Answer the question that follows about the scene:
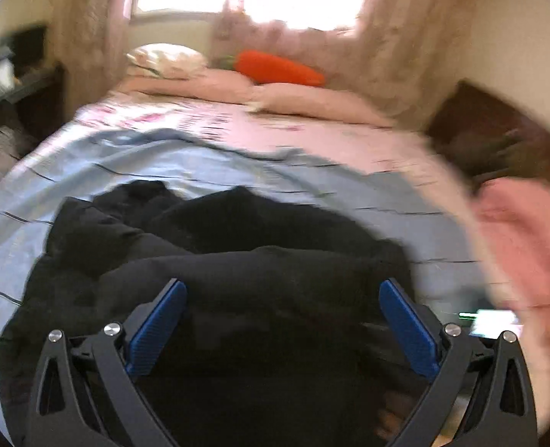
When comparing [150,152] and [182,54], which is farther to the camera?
[182,54]

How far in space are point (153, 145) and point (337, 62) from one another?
3.836ft

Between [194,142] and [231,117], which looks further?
[231,117]

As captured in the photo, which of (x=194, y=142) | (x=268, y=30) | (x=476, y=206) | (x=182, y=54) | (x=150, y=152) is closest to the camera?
(x=150, y=152)

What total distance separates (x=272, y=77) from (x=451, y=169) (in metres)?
1.044

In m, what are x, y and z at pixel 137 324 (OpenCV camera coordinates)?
(-0.052, 0.039, 0.072)

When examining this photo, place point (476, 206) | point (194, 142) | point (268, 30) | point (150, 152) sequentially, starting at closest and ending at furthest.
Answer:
point (150, 152) → point (194, 142) → point (476, 206) → point (268, 30)

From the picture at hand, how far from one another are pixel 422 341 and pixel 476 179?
3.273 feet

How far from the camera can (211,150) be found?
1.853ft

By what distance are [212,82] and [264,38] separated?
1.527 feet

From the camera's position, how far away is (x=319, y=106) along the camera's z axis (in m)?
0.928

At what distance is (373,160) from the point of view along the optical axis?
74.7 cm

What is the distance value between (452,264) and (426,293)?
153 millimetres

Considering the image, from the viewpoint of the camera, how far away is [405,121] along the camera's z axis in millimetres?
1296

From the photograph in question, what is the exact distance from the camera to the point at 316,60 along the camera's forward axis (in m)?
1.102

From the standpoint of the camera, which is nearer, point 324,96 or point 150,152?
point 150,152

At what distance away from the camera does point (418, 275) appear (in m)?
0.386

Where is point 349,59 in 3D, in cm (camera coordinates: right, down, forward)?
(43.5, -95.8, 108.8)

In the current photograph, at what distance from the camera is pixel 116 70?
3.241 ft

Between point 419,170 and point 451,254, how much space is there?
45.8 cm

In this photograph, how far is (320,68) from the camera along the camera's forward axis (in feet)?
3.720

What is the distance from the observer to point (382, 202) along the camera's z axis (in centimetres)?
54.6

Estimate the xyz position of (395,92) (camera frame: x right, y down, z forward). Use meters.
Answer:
(0.767, -0.831, 1.184)
